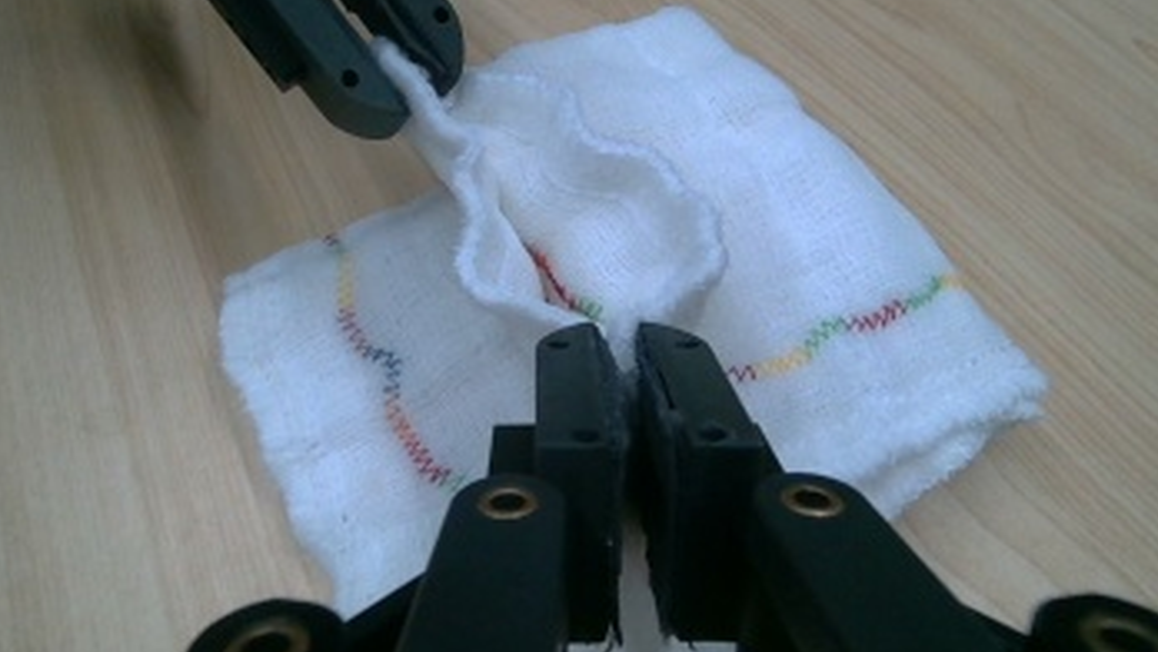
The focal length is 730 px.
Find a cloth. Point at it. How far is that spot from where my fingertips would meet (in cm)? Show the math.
Where the fingertips would meet: at (615, 374), depth ≈ 11.2 cm
Cloth: at (650, 197), depth ≈ 11.4 cm
Forward = object depth - fingertip depth = 11.4 - 11.2 = 0.2 cm
Right of the fingertips ≈ 0.6 cm
Down from the fingertips ≈ -2.8 cm
Straight-line distance = sqrt(forward^2 + right^2 + down^2) = sqrt(0.2^2 + 0.6^2 + (-2.8)^2) = 2.9 cm
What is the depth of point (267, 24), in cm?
13.1
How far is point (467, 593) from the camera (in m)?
0.056
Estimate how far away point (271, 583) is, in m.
0.145
